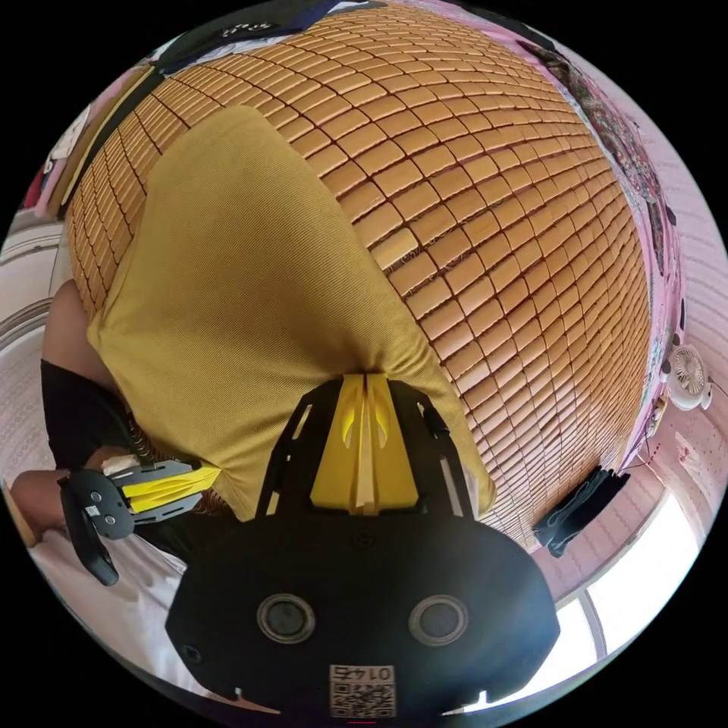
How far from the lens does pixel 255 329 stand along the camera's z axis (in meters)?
0.120

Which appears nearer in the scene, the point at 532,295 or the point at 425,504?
the point at 425,504

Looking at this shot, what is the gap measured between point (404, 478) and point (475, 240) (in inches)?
7.13

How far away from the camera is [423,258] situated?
0.147 meters

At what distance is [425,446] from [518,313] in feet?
0.586

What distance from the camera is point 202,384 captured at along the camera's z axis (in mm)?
136

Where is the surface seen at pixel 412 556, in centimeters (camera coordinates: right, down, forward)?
(1.2, 4.5, 3.9)

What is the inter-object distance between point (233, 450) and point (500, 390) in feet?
0.919

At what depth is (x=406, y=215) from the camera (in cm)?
13.4

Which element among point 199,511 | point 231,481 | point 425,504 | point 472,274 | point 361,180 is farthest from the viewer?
point 199,511

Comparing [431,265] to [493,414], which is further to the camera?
[493,414]

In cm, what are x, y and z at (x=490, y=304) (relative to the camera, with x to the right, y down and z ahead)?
(11.3, -5.8, 16.4)

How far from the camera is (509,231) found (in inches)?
5.47

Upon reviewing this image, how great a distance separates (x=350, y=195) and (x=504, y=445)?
0.312m

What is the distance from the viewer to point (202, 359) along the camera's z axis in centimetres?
12.7

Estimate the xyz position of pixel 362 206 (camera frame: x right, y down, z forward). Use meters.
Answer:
(-0.001, -0.120, 0.129)

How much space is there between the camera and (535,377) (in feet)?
0.652

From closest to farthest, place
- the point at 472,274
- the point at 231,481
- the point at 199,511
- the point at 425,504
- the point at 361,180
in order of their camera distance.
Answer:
the point at 425,504 < the point at 361,180 < the point at 472,274 < the point at 231,481 < the point at 199,511

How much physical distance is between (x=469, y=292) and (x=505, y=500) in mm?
342

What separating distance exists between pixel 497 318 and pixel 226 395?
9.40 inches

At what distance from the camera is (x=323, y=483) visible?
2.47 inches

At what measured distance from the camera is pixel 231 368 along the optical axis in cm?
13.1

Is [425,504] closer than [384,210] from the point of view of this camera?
Yes
